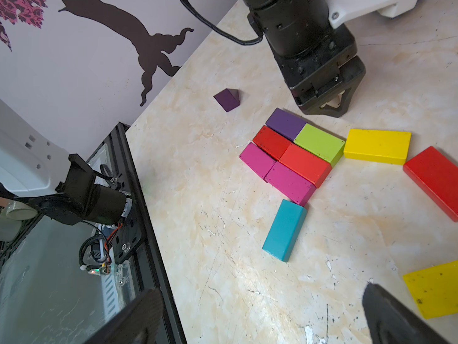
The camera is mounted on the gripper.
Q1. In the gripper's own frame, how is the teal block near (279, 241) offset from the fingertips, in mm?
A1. It's 20 mm right, 80 mm down and 123 mm forward in the gripper's frame.

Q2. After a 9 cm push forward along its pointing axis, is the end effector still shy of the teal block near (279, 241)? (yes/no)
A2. yes

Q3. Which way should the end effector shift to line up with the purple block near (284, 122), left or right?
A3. Right, as far as I can tell.

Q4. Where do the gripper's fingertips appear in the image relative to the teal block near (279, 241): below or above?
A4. The gripper's fingertips appear below the teal block near (279, 241) in the image.

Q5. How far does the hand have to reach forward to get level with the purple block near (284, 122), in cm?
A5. The purple block near (284, 122) is 24.2 cm ahead.

